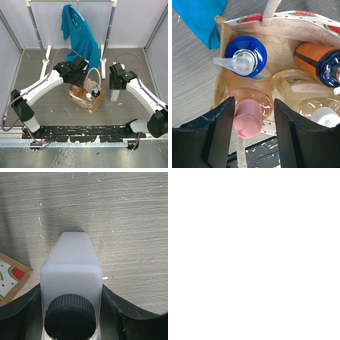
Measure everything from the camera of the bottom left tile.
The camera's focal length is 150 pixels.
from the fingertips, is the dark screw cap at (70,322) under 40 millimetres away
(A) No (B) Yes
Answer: (A) No
